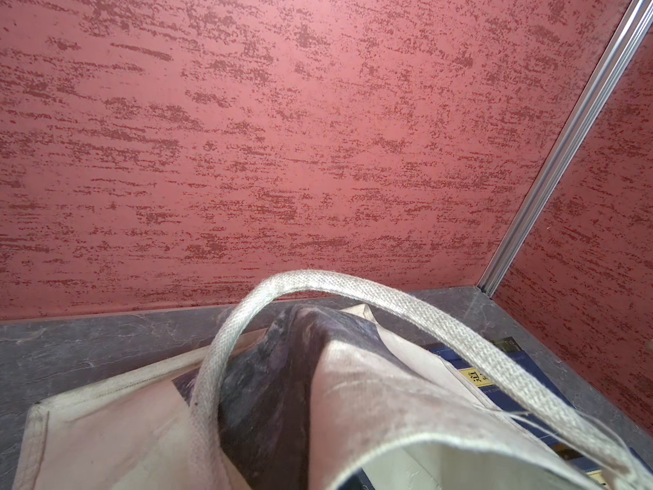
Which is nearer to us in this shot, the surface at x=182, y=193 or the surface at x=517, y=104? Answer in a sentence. When the surface at x=182, y=193 and the surface at x=517, y=104 are compared by distance to the camera, the closer is the surface at x=182, y=193.
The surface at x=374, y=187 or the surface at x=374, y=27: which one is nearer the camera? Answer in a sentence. Comparing the surface at x=374, y=187 with the surface at x=374, y=27, the nearer to the camera is the surface at x=374, y=27.
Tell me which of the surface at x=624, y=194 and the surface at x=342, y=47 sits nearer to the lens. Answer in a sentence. Of the surface at x=342, y=47 and the surface at x=624, y=194, the one nearer the lens is the surface at x=342, y=47.
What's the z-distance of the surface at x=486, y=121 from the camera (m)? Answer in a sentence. The camera's distance to the surface at x=486, y=121 comes out to 0.563 metres.
